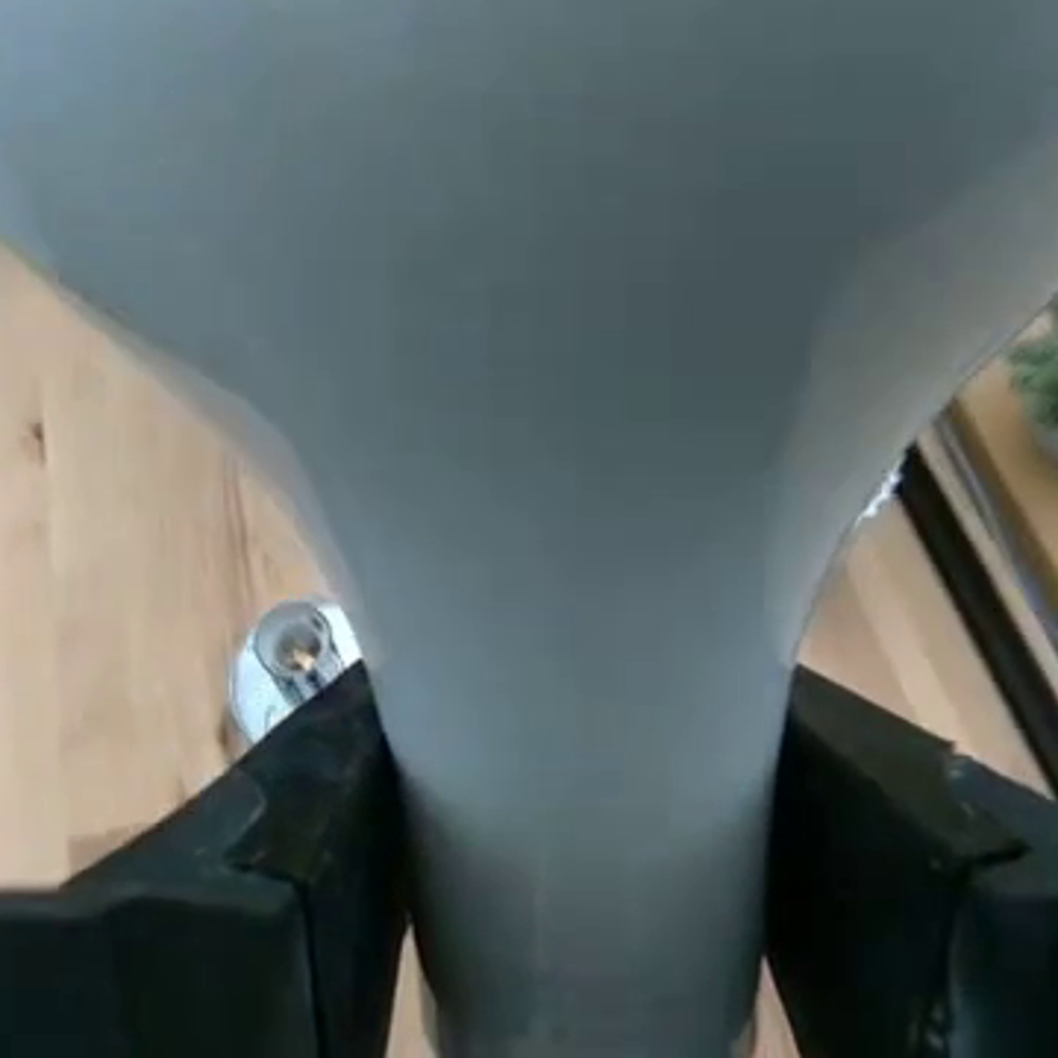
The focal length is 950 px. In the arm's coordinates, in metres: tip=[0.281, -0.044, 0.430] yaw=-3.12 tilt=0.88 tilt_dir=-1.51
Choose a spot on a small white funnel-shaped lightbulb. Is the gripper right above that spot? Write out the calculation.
Small white funnel-shaped lightbulb: pixel (571, 442)
Spot straight below the gripper: (569, 684)
Offset right in the image: about -0.002 m
Offset up in the image: about -0.004 m
Image right, in the arm's axes = (cos(yaw), sin(yaw)) = (cos(-3.12), sin(-3.12)) = (-1.000, -0.022)
Image up, in the arm's axes = (-sin(yaw), cos(yaw)) = (0.022, -1.000)
Move = offset right * image right + offset up * image up = -0.002 * (-1.000, -0.022) + (-0.004) * (0.022, -1.000) = (0.002, 0.004) m
Target = tip + move = (0.281, -0.044) + (0.002, 0.004) = (0.283, -0.040) m
Length of the move = sqrt(0.002^2 + 0.004^2) = 0.004 m
Lined up (within 0.02 m)? 0.004 < 0.02, so yes
